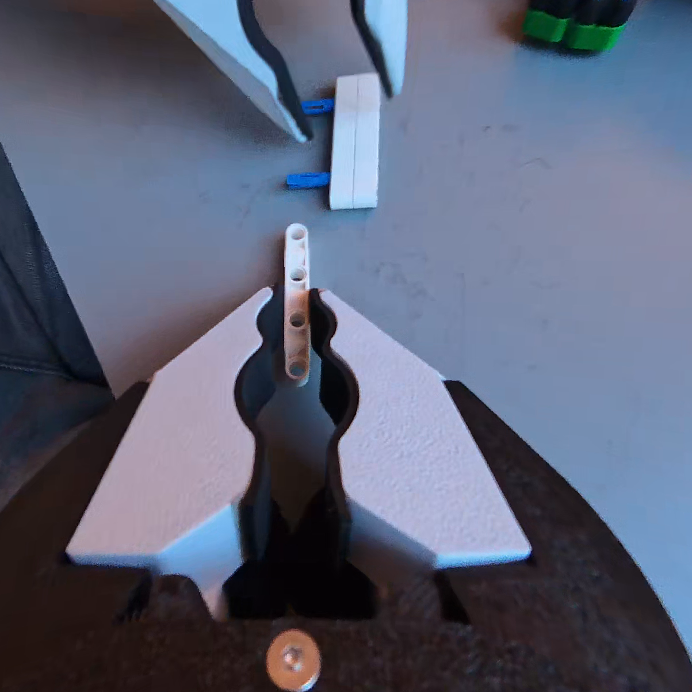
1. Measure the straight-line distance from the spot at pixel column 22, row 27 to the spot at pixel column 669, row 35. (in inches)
Just about 10.9 in.
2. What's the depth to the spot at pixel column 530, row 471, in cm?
Looks like 7.9 cm.
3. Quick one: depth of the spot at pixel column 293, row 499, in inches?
Approximately 5.5 in.
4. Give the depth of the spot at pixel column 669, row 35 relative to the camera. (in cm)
About 17.1 cm.
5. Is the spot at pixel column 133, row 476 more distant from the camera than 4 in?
no
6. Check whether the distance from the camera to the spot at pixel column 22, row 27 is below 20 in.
yes
